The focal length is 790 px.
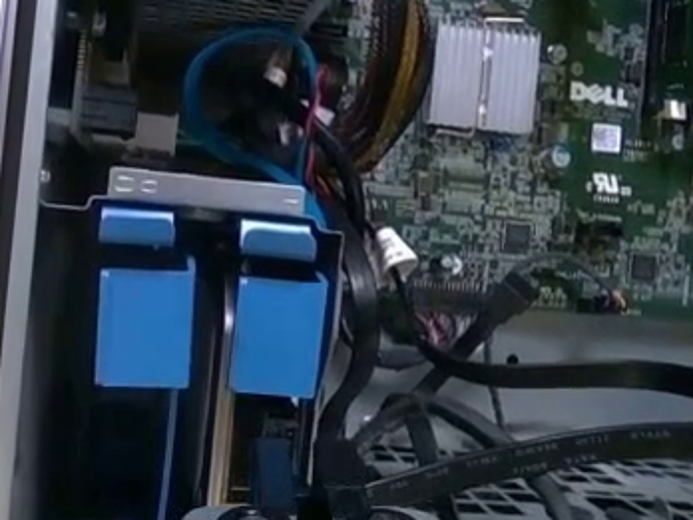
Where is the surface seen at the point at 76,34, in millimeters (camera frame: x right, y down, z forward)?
(-64, -54, 178)

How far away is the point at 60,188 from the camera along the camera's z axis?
0.168m

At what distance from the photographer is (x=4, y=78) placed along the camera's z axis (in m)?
0.305

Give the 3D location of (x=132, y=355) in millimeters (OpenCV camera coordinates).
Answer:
(-47, 21, 168)

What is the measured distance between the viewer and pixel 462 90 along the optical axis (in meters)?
0.321

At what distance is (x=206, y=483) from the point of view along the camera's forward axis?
18.4 centimetres

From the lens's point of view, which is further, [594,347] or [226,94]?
[594,347]

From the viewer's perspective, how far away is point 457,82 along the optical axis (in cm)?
32.1

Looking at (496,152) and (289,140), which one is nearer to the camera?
(289,140)

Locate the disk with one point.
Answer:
(277, 327)

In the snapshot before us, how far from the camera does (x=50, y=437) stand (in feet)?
0.808

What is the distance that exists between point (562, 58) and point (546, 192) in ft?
0.181

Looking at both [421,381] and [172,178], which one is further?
[421,381]

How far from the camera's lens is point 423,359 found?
1.070ft

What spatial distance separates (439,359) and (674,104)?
0.138m

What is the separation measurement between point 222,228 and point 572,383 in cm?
21.8

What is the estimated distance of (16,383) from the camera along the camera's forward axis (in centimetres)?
15.2

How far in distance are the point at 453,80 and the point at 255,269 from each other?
0.174 m
